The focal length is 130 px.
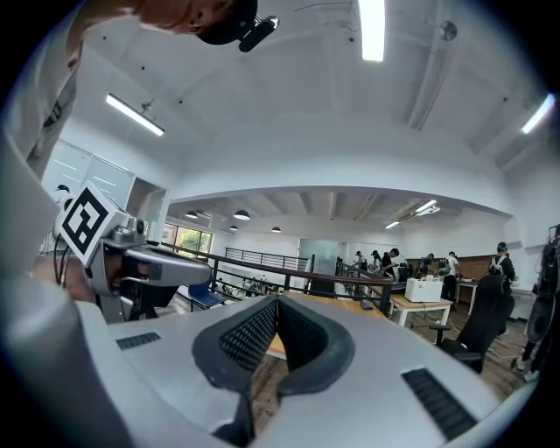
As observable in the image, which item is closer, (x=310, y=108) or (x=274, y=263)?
(x=310, y=108)

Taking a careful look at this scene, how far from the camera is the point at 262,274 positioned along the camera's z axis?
223.00 inches

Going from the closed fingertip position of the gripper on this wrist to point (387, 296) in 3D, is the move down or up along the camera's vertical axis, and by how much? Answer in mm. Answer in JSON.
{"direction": "down", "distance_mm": 732}

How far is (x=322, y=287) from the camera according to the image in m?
5.611

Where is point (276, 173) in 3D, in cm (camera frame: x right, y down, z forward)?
(-3.9, -84.4, 193.1)

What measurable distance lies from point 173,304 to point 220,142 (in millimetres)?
3516

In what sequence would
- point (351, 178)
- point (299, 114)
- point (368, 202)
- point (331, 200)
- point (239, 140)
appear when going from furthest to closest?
point (331, 200)
point (368, 202)
point (239, 140)
point (299, 114)
point (351, 178)

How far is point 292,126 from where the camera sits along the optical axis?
206.0 centimetres

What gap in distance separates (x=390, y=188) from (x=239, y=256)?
709.5 cm

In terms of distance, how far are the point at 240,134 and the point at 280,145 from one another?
3.761ft

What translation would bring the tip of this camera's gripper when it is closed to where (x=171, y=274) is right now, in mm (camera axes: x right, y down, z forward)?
(-109, -4, 9)

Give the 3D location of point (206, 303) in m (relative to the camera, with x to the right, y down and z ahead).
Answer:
(-0.893, 0.929, 1.403)

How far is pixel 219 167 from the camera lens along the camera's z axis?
241.0cm

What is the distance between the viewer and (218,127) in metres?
2.381

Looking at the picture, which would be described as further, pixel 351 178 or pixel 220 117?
pixel 220 117

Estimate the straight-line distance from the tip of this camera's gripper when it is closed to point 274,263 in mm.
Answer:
6765

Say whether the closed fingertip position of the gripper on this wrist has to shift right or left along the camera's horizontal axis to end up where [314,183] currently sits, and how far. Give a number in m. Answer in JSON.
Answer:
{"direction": "right", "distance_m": 0.493}

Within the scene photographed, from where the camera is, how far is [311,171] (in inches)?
69.04

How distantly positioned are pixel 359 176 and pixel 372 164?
298mm

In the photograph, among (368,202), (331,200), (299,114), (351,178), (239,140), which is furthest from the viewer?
(331,200)

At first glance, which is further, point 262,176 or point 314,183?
point 262,176

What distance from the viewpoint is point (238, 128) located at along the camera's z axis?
8.005ft

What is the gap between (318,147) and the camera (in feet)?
5.971

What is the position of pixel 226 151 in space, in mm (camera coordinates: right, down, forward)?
(-1113, -1637, 2466)

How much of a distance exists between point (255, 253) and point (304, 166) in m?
5.674

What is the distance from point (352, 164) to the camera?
1599mm

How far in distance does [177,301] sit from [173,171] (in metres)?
3.044
